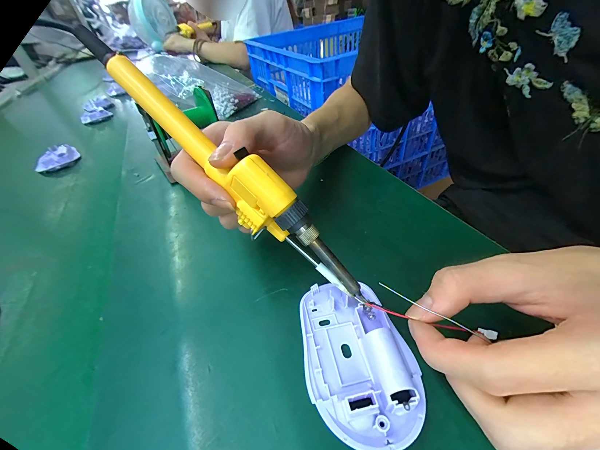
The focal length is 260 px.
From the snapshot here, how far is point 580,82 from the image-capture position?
17.8cm

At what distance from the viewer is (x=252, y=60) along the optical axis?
2.390ft

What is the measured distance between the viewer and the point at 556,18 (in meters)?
0.168

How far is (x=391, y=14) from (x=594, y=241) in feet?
0.899

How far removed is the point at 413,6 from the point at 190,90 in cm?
40.4

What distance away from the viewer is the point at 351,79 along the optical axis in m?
0.380

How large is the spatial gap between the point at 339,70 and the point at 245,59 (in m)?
0.549

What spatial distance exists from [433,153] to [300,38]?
52.3 centimetres

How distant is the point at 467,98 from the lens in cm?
26.5

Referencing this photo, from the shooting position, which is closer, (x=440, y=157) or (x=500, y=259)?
(x=500, y=259)

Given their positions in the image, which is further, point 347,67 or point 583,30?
point 347,67

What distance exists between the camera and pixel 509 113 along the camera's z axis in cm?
24.0

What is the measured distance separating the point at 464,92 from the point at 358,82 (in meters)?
0.143

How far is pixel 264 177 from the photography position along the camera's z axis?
142 millimetres

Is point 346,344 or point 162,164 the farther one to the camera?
point 162,164

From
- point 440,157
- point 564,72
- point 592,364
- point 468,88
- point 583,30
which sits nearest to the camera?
point 592,364

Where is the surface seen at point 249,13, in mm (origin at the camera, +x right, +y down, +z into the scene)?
(-149, -624, 759)

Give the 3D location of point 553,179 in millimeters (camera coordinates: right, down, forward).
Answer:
(227, -41, 231)

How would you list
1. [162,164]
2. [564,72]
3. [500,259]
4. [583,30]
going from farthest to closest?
[162,164], [564,72], [583,30], [500,259]

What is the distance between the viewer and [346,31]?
0.808 meters

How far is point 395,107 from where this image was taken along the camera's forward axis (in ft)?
1.044

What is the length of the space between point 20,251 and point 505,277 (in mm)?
1314

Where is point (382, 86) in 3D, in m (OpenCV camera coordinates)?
(0.099, -0.167, 0.310)
